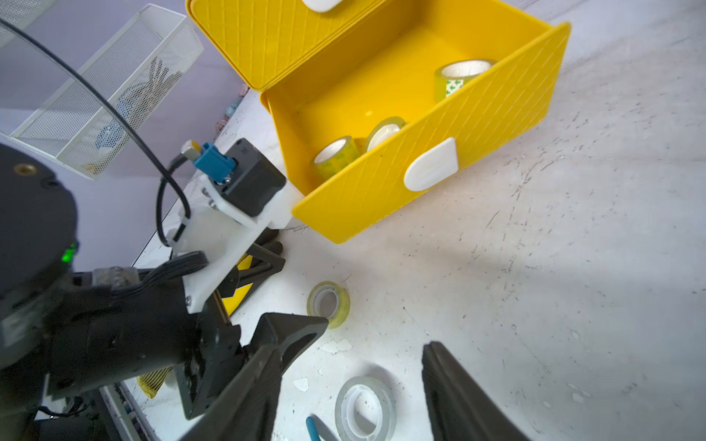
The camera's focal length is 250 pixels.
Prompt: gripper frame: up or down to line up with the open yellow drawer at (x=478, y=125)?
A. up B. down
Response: A.

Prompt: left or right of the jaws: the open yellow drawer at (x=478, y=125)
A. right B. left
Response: A.

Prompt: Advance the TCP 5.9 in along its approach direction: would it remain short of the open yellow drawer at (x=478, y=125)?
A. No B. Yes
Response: A.

